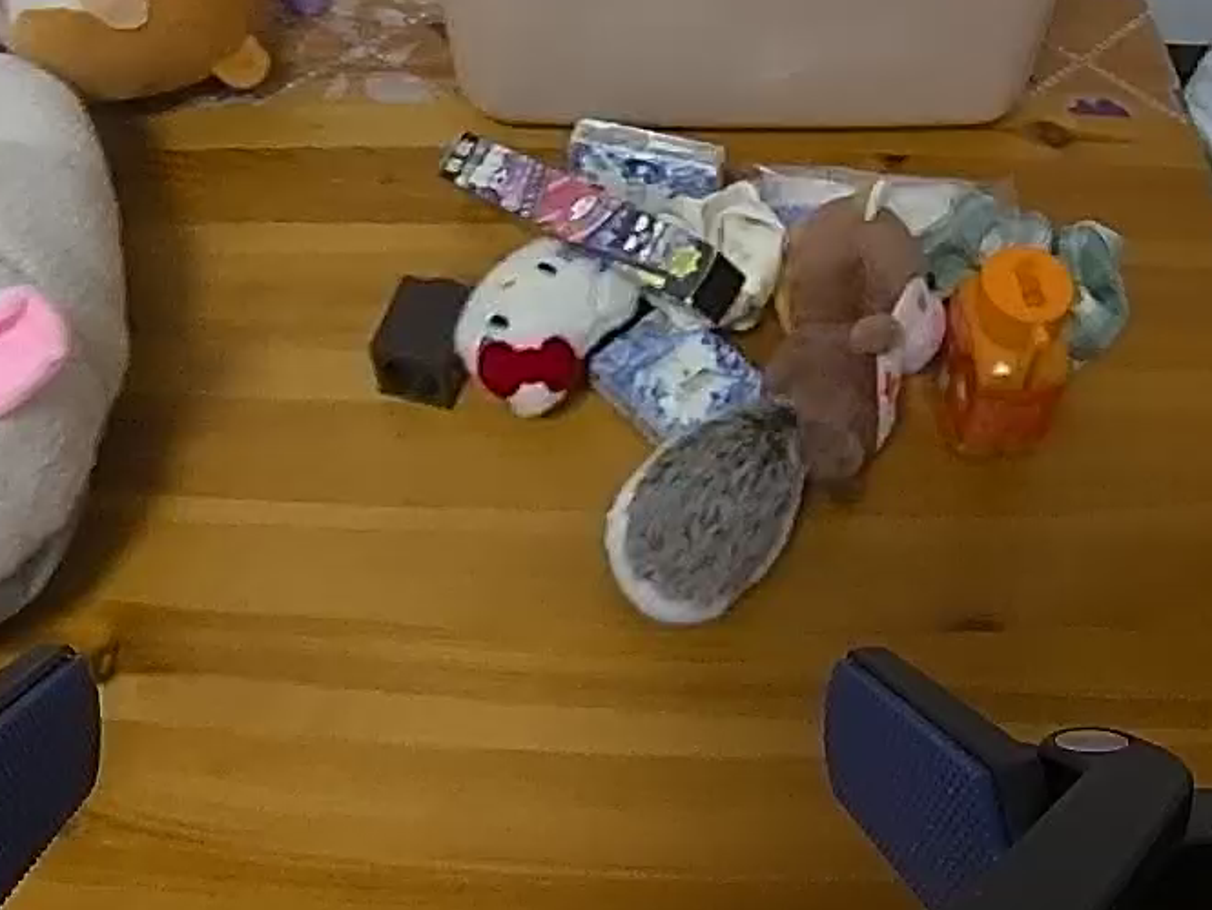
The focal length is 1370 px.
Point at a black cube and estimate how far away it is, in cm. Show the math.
Position in the image: (420, 345)
Endpoints: (415, 404), (422, 277)
Span in pixels = sqrt((422 - 415)^2 + (404 - 277)^2) = 127 px
True span ≈ 5.4 cm
Distance from the camera = focal length * true span / span in pixels = 1370 * 5.4 / 127 = 58.3 cm
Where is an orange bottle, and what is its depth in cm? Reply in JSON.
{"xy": [1008, 345], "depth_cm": 47.2}
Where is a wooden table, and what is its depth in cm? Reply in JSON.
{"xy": [398, 610], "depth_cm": 50.9}
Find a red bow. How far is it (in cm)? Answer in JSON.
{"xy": [527, 365], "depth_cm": 52.5}
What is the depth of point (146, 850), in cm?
45.4
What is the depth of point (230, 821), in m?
0.460
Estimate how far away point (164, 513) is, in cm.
54.0
